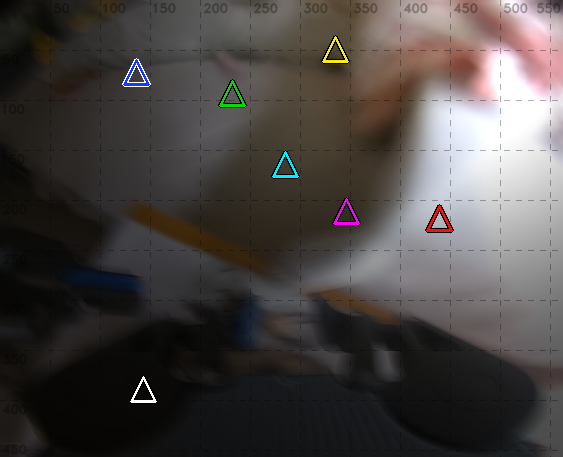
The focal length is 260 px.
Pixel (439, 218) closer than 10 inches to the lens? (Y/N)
Y
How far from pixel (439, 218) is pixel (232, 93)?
21.8 inches
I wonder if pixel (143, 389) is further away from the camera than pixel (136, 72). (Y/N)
N
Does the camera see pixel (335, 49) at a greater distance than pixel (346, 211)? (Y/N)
Y
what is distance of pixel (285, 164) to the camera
16.3 inches
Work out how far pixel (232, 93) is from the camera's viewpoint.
21.0 inches
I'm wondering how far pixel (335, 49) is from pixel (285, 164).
15.9 inches
